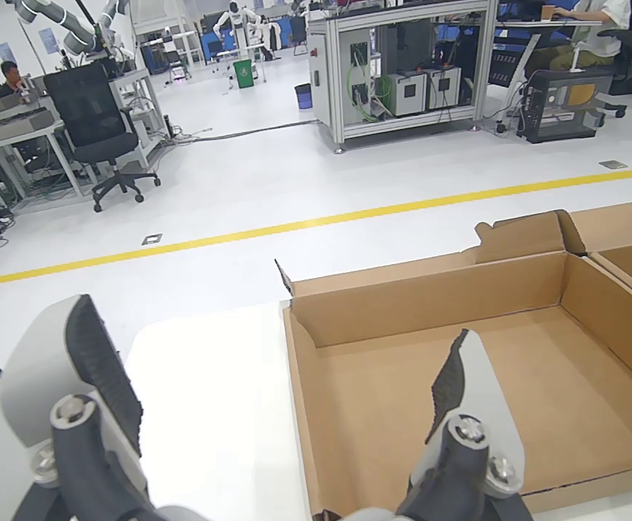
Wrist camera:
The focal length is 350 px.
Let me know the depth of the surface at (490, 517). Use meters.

It's 0.074 meters away.

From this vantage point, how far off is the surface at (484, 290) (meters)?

0.408 meters from the camera.

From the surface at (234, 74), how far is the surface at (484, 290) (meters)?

Just about 6.546 meters.

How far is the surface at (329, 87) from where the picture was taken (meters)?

About 2.844 meters from the camera.

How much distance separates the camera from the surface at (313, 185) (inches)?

Roughly 100.7 inches.

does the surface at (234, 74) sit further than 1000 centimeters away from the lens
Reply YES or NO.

NO

